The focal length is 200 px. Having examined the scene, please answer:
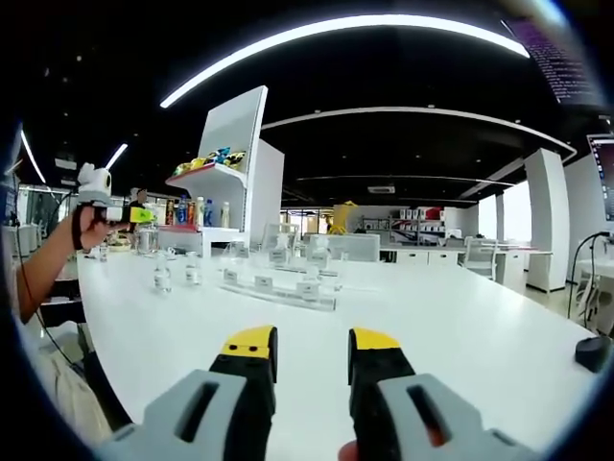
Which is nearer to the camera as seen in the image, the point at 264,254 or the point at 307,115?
the point at 264,254

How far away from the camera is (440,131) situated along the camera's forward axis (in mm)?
2715

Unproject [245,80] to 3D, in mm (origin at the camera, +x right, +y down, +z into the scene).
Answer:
(-966, -2086, 2113)

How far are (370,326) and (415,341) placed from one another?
0.302 ft

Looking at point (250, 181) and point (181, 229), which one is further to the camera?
point (250, 181)

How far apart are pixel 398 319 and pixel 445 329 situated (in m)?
0.10

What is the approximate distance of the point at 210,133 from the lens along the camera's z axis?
153.1 cm

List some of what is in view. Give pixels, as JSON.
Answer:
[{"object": "clear reagent rack", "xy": [278, 291]}]

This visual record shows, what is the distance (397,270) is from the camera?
35.90 inches

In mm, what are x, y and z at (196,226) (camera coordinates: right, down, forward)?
(-647, -26, 972)

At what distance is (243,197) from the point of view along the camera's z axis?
1285 mm

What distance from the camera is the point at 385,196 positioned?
5.67 metres

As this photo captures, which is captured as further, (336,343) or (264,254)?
(264,254)

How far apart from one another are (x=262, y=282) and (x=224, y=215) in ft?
3.09

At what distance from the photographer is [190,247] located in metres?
1.02

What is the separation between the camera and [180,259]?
864mm

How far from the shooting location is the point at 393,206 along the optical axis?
223.42 inches

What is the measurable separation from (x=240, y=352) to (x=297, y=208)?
18.570 feet
